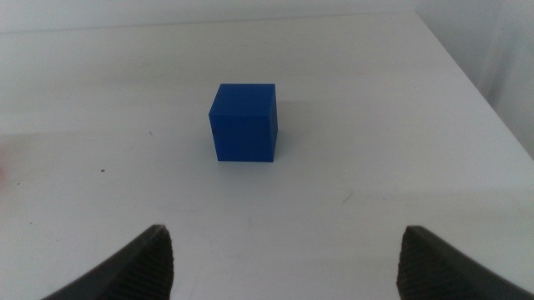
gripper pushed 0.43 metres where it points... still short of the blue cube?
No.
Relative to my gripper, is the blue cube on the left or the right?
Left, as far as I can tell.
